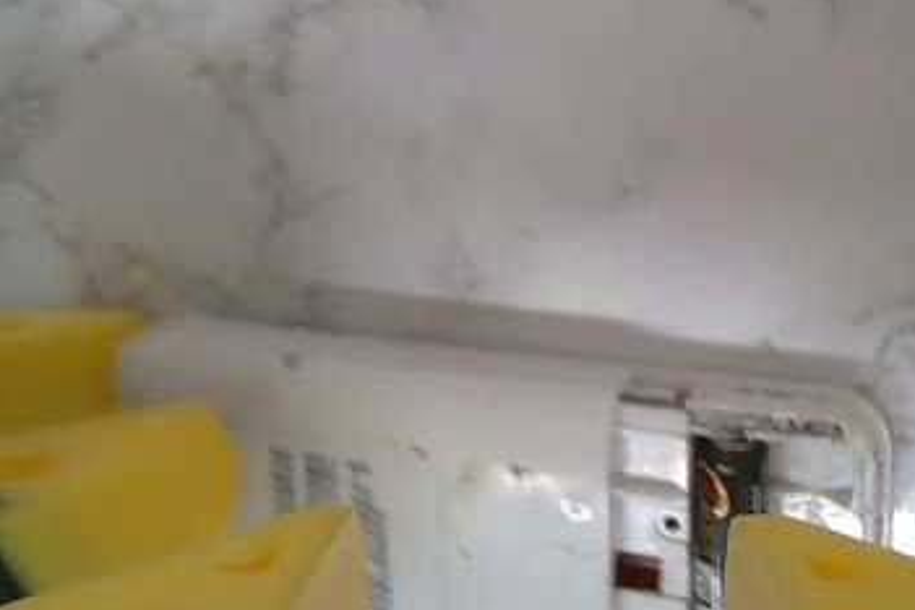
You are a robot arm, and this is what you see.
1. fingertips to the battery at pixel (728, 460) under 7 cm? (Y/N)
Y.
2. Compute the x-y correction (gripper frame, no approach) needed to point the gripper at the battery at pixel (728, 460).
Right 2.5 cm; down 2.2 cm.
